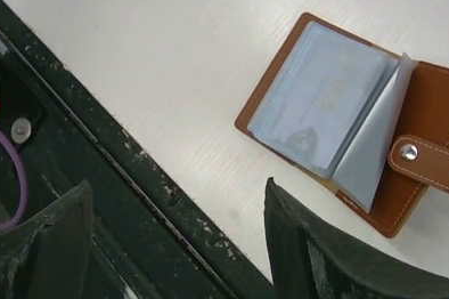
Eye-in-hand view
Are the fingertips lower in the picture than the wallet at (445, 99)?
Yes
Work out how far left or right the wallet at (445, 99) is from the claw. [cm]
14.9 centimetres right
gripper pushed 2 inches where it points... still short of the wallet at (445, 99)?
Yes
